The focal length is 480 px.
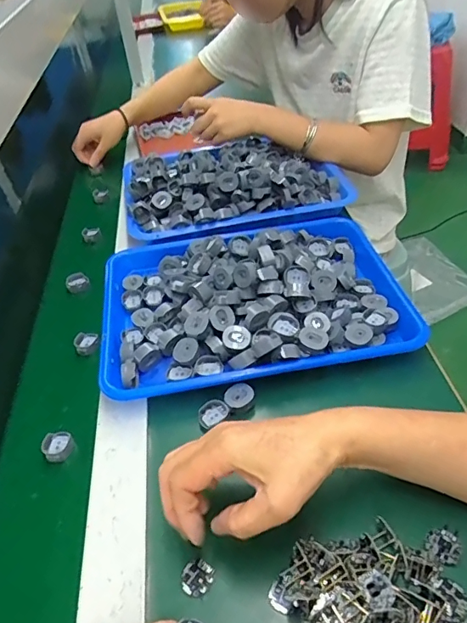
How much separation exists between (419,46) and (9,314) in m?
1.38

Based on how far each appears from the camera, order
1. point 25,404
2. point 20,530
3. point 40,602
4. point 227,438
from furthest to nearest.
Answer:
point 25,404 > point 20,530 > point 40,602 > point 227,438

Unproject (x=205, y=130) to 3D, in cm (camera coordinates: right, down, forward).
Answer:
(-4.4, -28.3, 74.4)

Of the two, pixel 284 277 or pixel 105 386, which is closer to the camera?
pixel 105 386

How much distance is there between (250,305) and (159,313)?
111mm

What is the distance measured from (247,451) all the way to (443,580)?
17.1 centimetres

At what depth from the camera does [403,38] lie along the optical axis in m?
0.69

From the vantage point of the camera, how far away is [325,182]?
711 millimetres

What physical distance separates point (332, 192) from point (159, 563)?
53.0 centimetres

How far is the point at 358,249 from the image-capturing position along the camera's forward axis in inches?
23.89

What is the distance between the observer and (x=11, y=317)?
155.5 cm

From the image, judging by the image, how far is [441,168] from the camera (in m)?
2.19

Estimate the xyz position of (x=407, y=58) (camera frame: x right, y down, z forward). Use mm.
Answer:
(252, -365, 688)

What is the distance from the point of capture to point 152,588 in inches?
13.82

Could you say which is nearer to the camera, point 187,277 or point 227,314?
point 227,314

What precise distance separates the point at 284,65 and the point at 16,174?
1.37 meters

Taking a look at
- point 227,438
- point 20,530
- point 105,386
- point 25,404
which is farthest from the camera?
point 25,404

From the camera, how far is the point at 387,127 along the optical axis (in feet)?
2.41

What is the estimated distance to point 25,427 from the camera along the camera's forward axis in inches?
19.26

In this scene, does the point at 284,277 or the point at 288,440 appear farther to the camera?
the point at 284,277

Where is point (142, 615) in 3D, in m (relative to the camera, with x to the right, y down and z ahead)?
(-0.065, 0.216, 0.338)

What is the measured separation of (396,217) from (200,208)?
47.3 centimetres

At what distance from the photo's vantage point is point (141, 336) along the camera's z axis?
1.703ft
